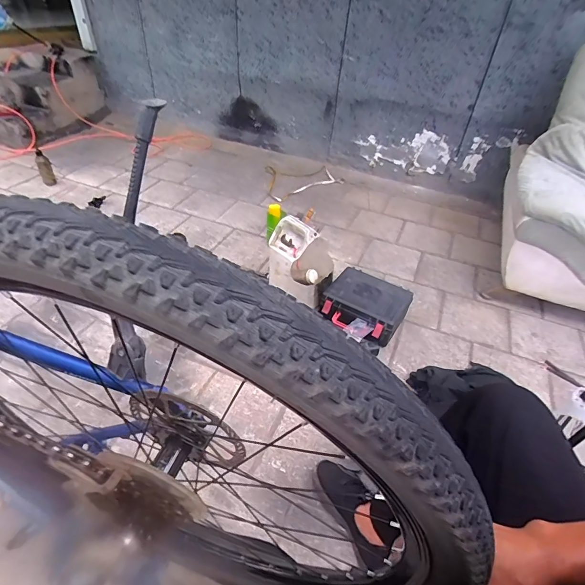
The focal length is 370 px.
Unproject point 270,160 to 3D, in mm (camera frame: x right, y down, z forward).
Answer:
(-134, -814, 2266)

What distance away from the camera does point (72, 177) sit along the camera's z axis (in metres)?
1.97

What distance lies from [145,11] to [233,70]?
54.5 cm

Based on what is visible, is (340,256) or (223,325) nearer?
(223,325)

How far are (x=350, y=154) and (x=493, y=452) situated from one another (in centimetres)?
184.5

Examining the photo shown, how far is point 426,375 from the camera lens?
3.584ft

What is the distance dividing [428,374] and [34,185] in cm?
203.7

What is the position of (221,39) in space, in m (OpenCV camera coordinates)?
(-0.384, -1.363, 1.977)

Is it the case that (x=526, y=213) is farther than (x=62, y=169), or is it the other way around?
(x=62, y=169)

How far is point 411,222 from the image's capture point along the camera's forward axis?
1895mm

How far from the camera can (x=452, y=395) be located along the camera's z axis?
1.00m

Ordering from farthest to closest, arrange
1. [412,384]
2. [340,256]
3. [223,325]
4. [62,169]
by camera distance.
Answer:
[62,169]
[340,256]
[412,384]
[223,325]

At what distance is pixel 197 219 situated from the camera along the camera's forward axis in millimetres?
1797

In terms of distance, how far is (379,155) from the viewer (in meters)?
2.06

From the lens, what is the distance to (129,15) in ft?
6.69

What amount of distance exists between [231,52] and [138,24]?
55.9cm

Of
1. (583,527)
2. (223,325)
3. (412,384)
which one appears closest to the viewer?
(223,325)

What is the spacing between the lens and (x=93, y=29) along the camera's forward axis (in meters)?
2.20

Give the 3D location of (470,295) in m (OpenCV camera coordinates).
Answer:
(0.715, 0.011, 1.477)

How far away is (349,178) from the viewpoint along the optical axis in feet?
7.00

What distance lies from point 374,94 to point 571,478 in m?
1.89

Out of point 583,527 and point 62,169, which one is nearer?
point 583,527

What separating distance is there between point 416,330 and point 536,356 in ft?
1.34
